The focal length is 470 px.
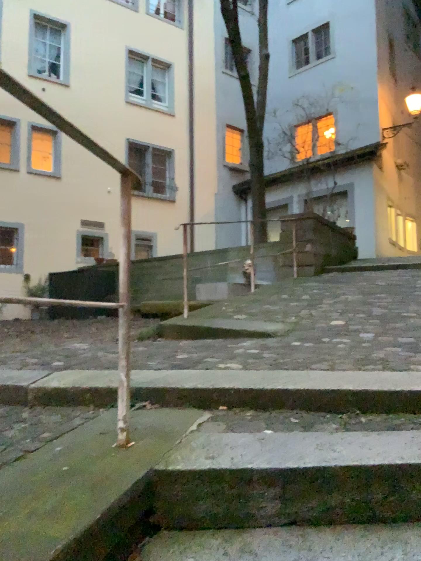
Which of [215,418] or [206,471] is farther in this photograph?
[215,418]

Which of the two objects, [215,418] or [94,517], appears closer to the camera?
[94,517]

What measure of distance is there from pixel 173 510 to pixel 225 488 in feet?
0.52

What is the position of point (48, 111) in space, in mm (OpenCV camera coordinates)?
(-364, -367, 1058)

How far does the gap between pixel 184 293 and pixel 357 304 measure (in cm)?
142

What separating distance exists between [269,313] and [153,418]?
85.8 inches

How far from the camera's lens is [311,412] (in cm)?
184

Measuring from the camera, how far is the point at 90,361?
2.53m

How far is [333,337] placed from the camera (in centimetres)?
288

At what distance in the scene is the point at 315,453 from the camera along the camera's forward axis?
1.41 m

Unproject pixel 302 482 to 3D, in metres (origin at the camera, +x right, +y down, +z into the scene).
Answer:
(0.26, 0.58, 1.32)

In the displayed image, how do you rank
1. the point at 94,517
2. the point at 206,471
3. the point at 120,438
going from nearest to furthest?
the point at 94,517 < the point at 206,471 < the point at 120,438

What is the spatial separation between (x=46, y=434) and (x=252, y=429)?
696mm

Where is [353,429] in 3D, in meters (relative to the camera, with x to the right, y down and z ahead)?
(0.50, 0.54, 1.62)

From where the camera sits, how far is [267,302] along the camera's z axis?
429 centimetres

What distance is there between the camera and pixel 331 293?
4414mm

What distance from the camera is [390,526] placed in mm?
1303

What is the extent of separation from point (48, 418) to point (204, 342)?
1.44m

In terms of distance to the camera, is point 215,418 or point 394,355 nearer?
point 215,418

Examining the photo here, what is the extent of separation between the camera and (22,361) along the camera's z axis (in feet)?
8.25

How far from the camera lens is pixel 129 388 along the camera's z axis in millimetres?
2016

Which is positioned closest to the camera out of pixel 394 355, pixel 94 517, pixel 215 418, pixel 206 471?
pixel 94 517

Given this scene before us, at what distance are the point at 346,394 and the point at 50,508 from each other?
1.31m
